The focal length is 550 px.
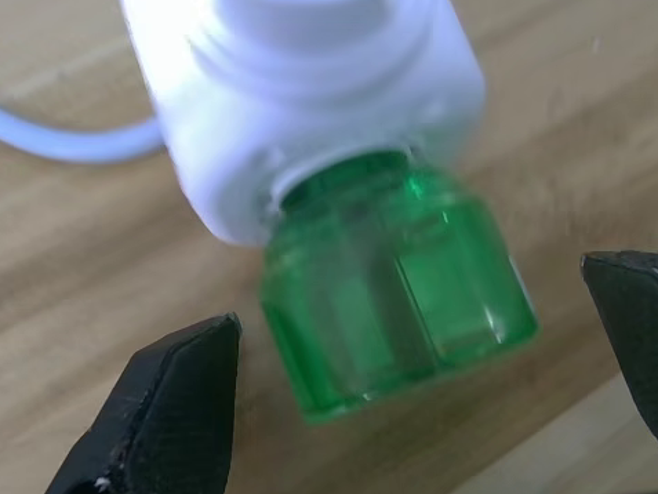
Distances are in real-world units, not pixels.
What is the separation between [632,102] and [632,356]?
2.92 inches

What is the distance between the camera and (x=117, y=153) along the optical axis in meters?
0.12

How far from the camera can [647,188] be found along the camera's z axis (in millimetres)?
126

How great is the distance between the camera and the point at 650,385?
0.08 metres

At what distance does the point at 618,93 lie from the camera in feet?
0.44

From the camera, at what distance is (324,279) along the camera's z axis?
0.09m

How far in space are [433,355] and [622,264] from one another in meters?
0.04

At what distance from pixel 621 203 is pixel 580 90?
3.1 centimetres

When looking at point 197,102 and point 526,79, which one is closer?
point 197,102

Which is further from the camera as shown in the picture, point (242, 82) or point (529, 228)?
point (529, 228)

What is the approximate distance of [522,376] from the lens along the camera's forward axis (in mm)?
110

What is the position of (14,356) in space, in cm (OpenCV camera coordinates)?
(-6.2, 2.2, 11.0)

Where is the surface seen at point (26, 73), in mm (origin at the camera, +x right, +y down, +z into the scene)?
(-68, -39, 130)

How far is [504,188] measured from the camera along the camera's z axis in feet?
0.40

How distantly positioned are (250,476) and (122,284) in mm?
47

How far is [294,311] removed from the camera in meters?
0.09

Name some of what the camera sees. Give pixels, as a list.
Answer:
- green liquid bottle [396, 284]
